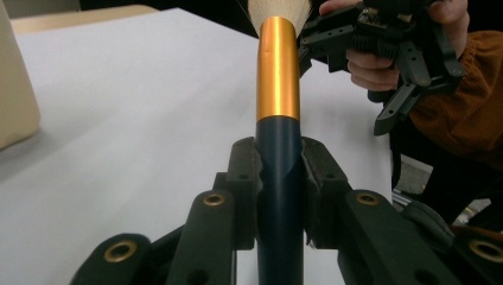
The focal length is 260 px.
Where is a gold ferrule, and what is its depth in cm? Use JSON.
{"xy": [278, 100], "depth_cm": 8.4}
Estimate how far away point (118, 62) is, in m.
0.343
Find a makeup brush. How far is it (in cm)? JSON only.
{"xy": [284, 204], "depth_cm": 7.7}
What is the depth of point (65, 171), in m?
0.198
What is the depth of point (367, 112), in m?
0.412
